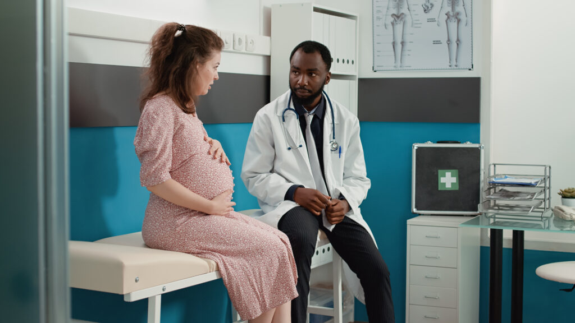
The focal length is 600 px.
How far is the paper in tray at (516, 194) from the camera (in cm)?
281.8
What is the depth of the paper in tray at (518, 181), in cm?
285.0
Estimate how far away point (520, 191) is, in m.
2.871
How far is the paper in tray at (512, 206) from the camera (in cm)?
282.6
